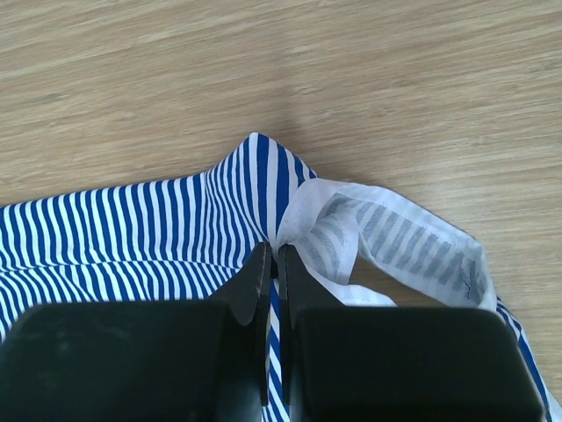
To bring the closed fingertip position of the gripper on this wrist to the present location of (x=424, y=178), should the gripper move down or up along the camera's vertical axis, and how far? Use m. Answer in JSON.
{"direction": "up", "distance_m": 0.037}

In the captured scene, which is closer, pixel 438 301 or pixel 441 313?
pixel 441 313

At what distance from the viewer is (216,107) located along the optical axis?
219 mm

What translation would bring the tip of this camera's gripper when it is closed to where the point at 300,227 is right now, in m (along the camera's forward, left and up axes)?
(0.014, -0.011, 0.010)

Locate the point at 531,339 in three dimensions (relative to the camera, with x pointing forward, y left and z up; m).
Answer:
(0.210, -0.154, -0.080)

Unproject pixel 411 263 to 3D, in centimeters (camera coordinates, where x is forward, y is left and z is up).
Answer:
(20.1, -7.6, -3.1)

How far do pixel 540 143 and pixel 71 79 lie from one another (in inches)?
11.69

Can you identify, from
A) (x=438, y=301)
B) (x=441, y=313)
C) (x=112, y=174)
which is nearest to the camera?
(x=441, y=313)

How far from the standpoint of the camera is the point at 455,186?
0.661ft

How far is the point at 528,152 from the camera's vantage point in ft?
0.626

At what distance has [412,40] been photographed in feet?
0.628

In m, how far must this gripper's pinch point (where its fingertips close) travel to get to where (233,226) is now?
0.073

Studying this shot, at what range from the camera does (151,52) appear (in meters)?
0.220

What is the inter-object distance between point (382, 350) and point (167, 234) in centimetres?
22.2

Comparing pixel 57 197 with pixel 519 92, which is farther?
pixel 57 197

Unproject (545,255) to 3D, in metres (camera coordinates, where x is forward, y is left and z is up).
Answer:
(0.199, -0.154, -0.026)

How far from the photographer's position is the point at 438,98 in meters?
0.194

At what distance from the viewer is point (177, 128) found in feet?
0.744

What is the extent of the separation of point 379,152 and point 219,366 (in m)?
0.187

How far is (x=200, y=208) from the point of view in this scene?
0.228m

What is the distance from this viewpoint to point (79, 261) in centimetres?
25.2

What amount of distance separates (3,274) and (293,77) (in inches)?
10.55

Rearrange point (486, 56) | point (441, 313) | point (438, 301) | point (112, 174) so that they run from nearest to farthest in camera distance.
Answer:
1. point (441, 313)
2. point (486, 56)
3. point (438, 301)
4. point (112, 174)

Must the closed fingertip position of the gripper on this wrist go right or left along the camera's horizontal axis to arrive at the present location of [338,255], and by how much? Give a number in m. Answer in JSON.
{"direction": "right", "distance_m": 0.031}

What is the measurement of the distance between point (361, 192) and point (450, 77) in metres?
0.082

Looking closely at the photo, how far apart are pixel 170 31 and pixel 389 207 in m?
0.173
